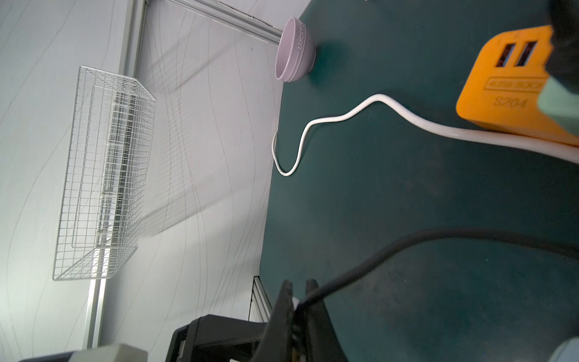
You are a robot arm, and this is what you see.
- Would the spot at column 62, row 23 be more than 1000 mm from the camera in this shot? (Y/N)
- N.
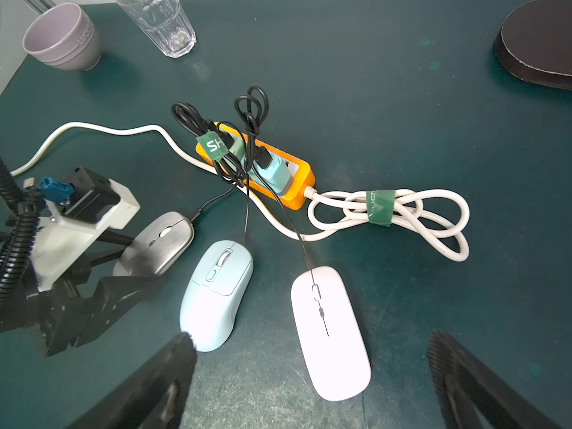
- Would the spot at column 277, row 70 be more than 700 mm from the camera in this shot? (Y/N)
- N.
